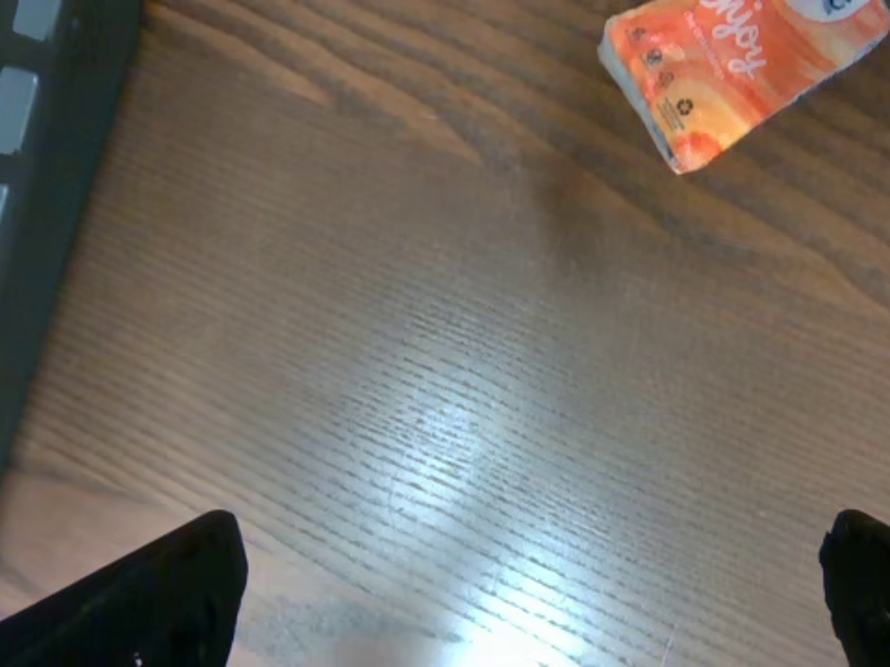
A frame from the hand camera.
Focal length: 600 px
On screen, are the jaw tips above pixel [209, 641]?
Yes.
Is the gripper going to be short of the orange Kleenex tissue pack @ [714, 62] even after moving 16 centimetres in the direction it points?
No
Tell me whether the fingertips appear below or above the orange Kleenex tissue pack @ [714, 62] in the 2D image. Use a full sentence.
In the 2D image, the fingertips are below the orange Kleenex tissue pack @ [714, 62].
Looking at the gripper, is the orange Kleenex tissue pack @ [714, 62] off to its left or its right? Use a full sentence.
The side of the gripper that the orange Kleenex tissue pack @ [714, 62] is on is the right.
